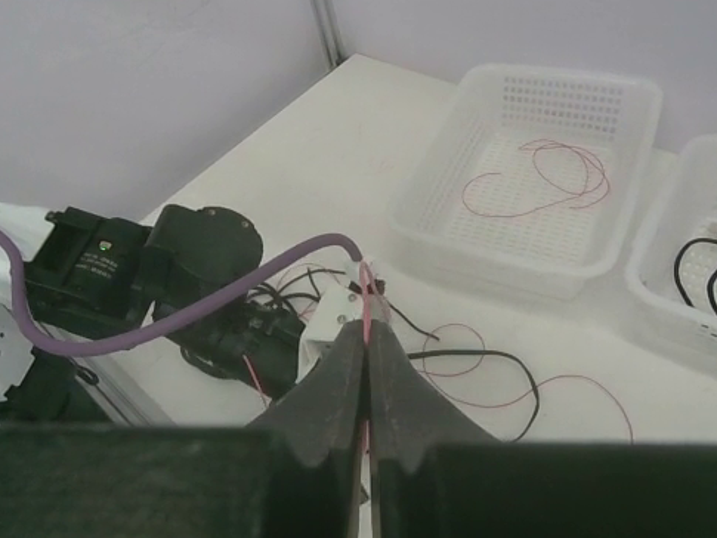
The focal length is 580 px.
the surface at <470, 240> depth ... 0.762 m
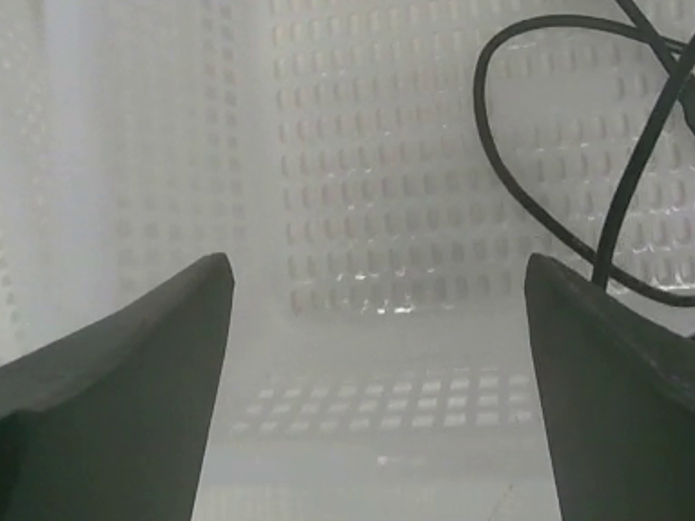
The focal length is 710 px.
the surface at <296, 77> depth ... 0.335 m
